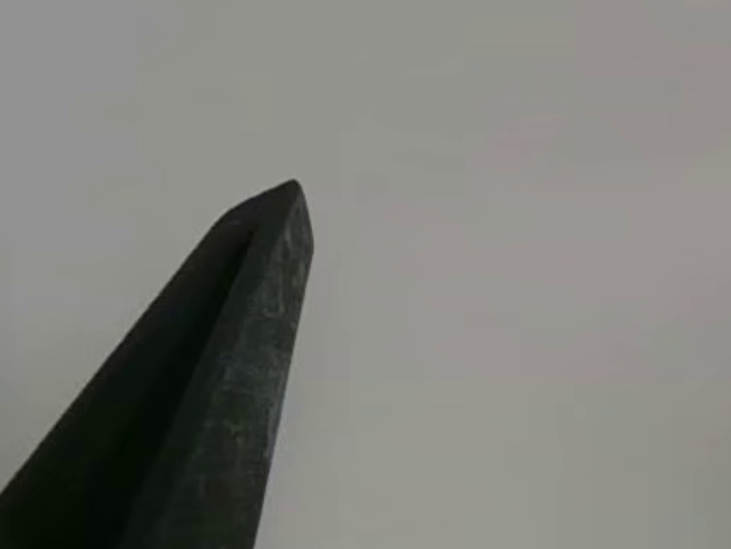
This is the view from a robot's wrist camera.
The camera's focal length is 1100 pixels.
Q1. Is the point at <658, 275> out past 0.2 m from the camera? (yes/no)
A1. Yes

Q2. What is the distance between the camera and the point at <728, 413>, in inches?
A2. ~12.2 in

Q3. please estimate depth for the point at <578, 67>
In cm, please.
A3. ~35.0 cm

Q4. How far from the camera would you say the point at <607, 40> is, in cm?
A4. ~35.2 cm

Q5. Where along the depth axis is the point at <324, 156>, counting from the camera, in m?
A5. ~0.344 m

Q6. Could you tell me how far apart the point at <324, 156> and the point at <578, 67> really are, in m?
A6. ~0.086 m

